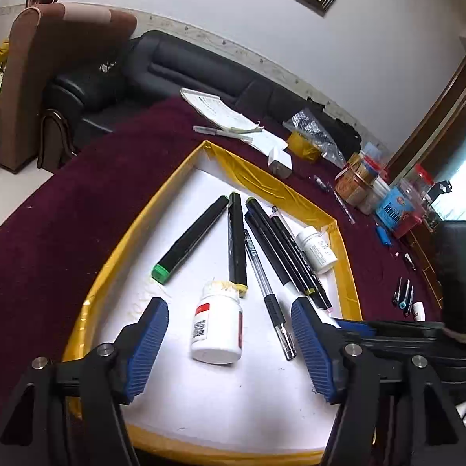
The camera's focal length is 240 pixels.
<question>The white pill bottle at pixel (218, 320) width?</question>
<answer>33 mm.</answer>
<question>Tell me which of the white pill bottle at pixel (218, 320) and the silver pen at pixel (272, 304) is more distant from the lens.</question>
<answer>The silver pen.</answer>
